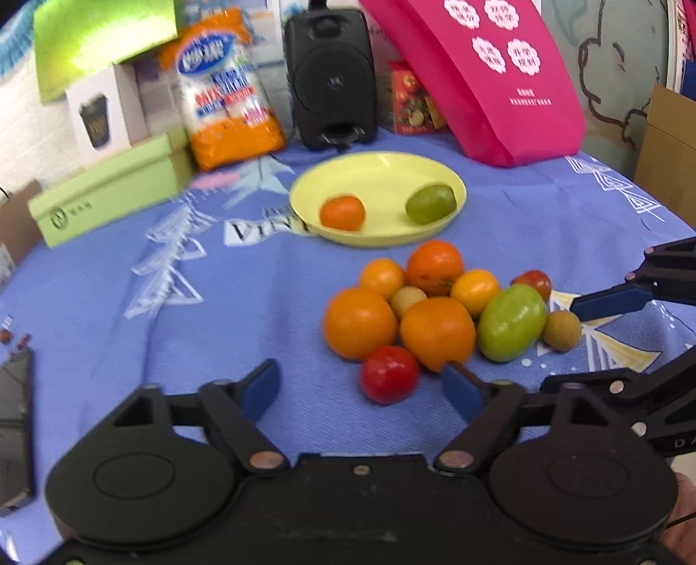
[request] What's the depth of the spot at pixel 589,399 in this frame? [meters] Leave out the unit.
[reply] 0.073
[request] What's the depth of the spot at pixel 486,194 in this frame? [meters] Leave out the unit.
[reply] 0.341
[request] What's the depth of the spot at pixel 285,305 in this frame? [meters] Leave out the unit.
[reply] 0.226
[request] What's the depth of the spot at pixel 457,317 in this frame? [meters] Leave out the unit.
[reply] 0.165
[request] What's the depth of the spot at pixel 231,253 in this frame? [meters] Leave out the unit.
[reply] 0.279
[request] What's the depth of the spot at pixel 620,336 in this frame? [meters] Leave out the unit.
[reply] 0.167
